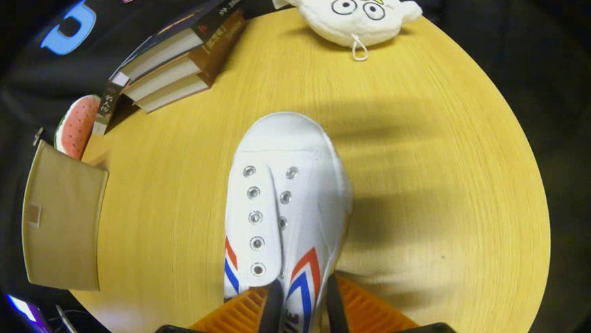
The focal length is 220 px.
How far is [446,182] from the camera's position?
0.485 feet

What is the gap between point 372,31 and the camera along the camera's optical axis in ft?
0.677

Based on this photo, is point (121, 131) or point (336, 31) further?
point (121, 131)

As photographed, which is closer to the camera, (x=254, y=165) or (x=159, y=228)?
(x=254, y=165)

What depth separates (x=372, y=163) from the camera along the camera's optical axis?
0.581ft

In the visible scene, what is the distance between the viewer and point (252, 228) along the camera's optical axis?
130 mm

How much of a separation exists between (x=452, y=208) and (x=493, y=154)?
7.5 centimetres

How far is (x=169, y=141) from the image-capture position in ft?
0.969

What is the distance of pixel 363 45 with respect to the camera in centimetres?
23.4

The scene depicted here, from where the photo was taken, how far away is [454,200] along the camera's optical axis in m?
0.139

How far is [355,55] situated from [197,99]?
24.0 cm

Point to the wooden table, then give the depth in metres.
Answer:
[444, 164], 0.154 metres

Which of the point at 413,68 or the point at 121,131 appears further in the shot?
the point at 121,131

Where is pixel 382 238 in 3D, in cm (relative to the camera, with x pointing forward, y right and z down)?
(14.8, 6.4, 5.9)

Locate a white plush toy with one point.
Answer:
(352, 7)

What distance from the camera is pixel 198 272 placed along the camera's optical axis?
7.51 inches

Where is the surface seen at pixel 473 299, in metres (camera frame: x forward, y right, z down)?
(0.097, 0.135, 0.110)

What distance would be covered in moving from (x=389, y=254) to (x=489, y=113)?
0.189 metres

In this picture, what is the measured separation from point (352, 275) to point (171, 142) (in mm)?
301
